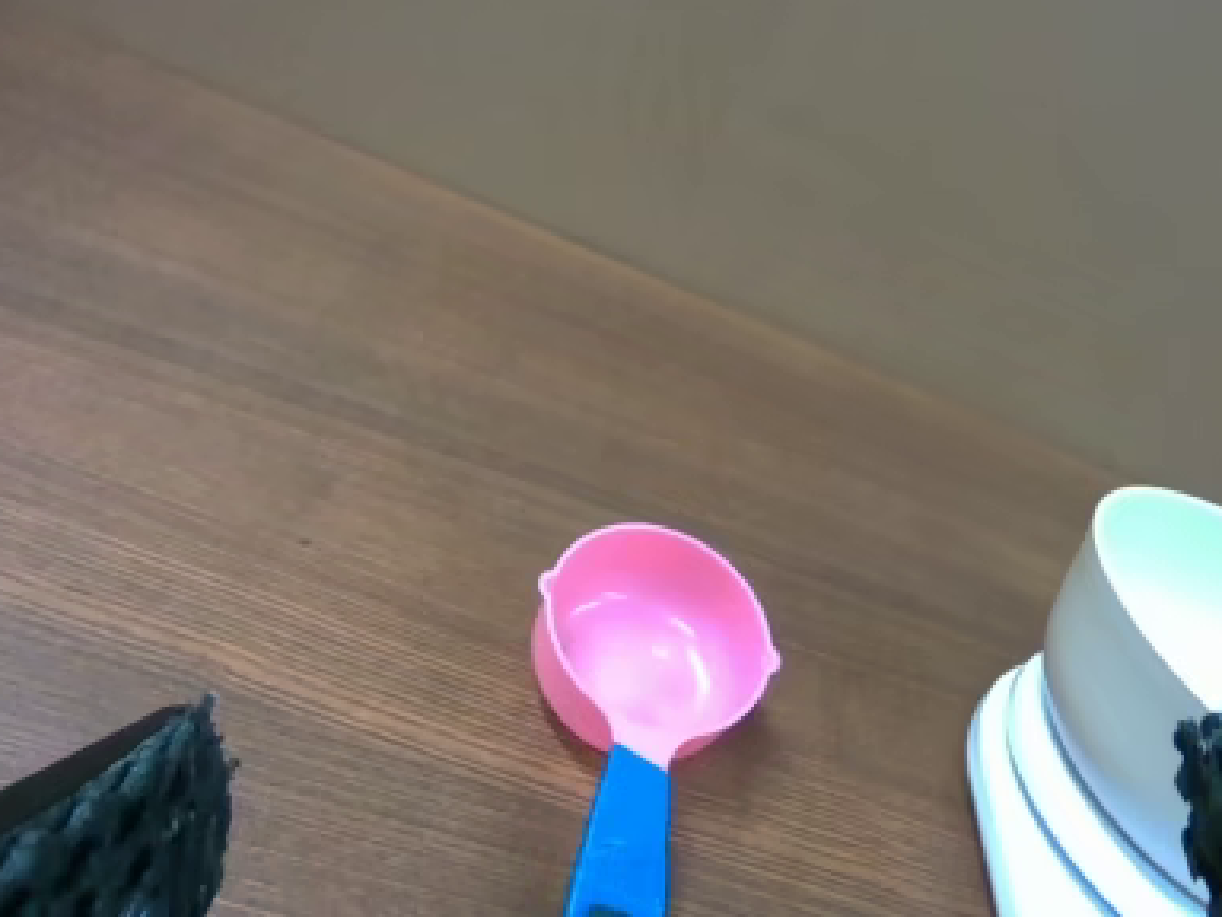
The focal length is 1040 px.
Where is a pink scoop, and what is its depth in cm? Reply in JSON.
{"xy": [653, 657], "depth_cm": 33.8}
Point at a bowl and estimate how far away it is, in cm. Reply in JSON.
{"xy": [1207, 622], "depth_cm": 40.5}
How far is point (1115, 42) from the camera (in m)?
0.55
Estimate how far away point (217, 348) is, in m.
0.40
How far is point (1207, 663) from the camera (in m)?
0.41
